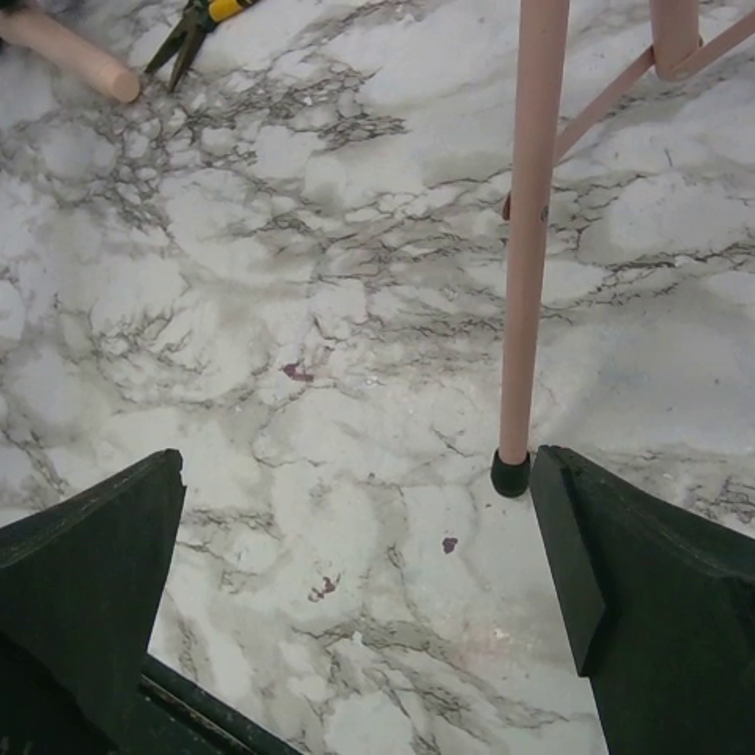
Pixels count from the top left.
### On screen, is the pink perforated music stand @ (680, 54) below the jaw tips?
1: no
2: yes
1

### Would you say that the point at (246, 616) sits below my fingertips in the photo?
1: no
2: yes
2

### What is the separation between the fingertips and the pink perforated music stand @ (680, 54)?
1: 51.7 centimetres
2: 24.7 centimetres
2

